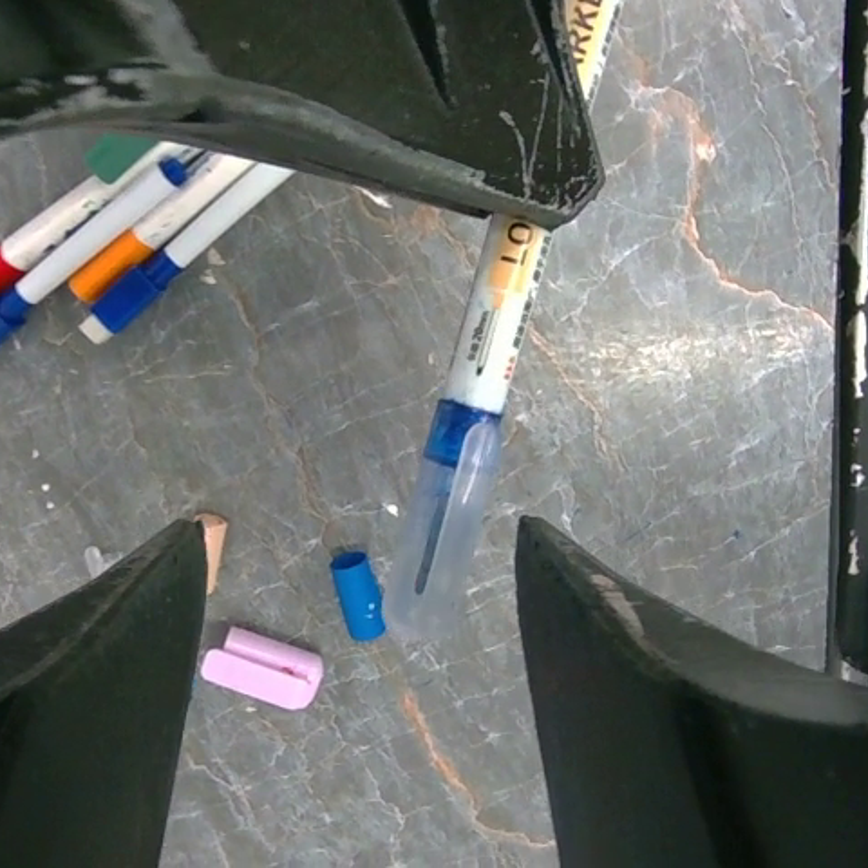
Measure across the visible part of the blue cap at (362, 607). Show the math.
Physical span ≈ 3.3 cm
Endpoints: (348, 553), (371, 638)
Apparent span = √((371 - 348)² + (638 - 553)²) = 88 px
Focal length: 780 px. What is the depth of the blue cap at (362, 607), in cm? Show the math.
Distance = focal length × physical span / apparent span = 780 × 3.3 / 88 = 29.2 cm
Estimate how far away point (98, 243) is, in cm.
25.7
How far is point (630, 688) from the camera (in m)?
0.085
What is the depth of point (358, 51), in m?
0.092
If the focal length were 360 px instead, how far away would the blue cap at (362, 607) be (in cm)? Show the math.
Distance = focal length × physical span / apparent span = 360 × 3.3 / 88 = 13.5 cm
